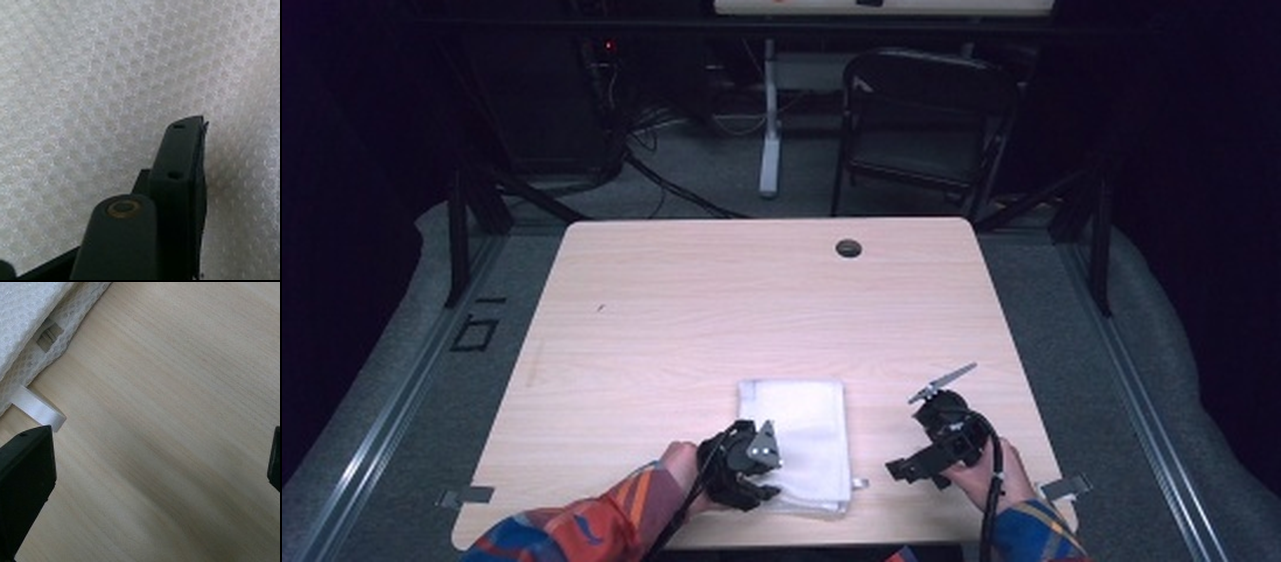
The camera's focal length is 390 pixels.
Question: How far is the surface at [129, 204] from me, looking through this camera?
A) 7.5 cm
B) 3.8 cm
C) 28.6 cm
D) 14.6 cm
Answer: A) 7.5 cm

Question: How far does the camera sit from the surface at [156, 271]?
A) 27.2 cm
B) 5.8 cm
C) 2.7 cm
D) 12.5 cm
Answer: B) 5.8 cm

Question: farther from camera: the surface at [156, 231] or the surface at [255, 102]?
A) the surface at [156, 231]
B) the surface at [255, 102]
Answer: B) the surface at [255, 102]

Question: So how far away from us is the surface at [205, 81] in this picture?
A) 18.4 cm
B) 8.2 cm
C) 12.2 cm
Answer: C) 12.2 cm

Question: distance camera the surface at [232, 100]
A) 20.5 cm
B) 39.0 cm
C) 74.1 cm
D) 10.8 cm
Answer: D) 10.8 cm

